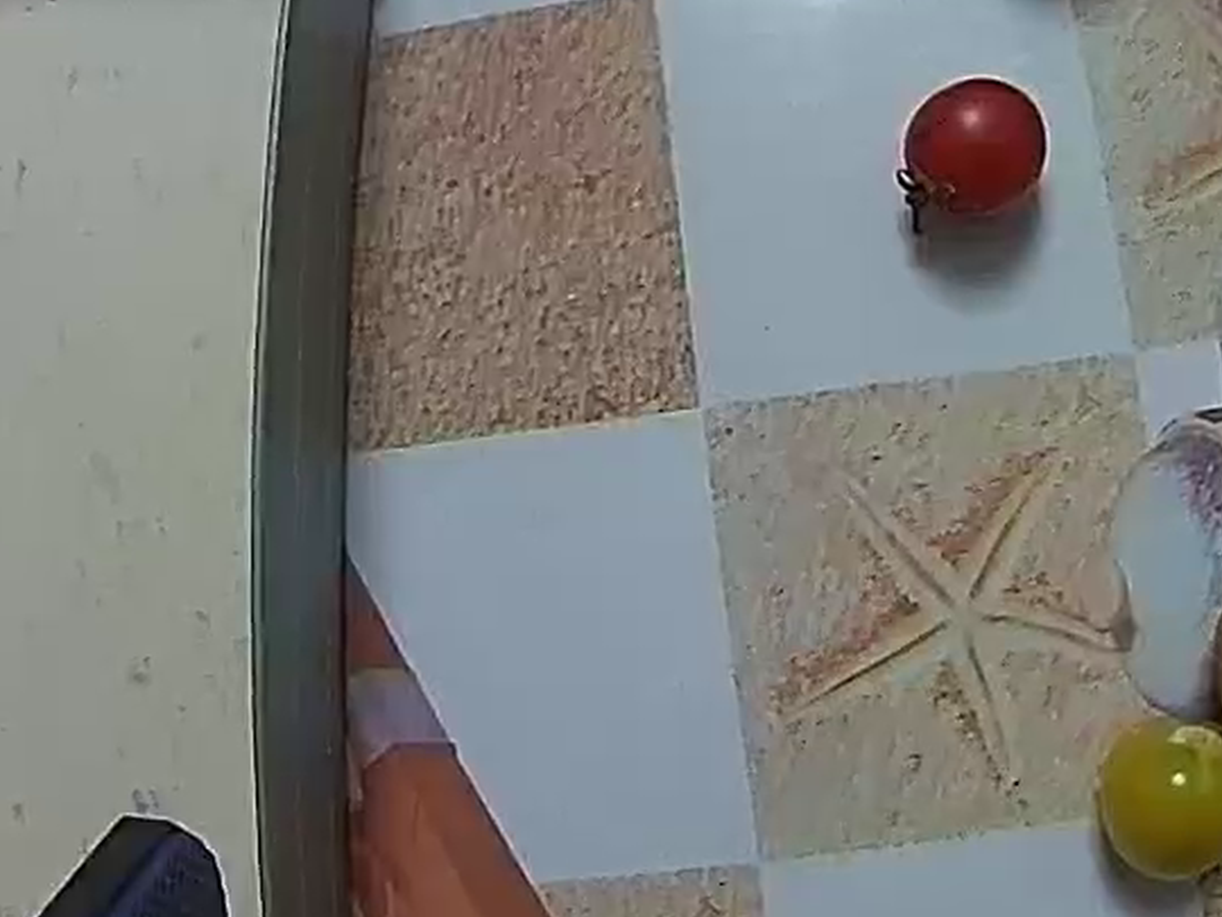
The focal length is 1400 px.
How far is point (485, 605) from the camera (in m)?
0.20
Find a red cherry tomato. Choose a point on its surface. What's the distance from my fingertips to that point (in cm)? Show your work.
Where the fingertips would meet: pixel (794, 793), depth ≈ 13.1 cm
Red cherry tomato: pixel (978, 146), depth ≈ 18.9 cm
Ahead = object depth - fingertip depth = 18.9 - 13.1 = 5.8 cm
Right of the fingertips ≈ 2.5 cm
Down from the fingertips ≈ -7.4 cm
Total distance = √(ahead² + right² + down²) = √(5.8² + 2.5² + (-7.4)²) = 9.7 cm
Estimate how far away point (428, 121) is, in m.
0.21
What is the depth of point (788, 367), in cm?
20.2
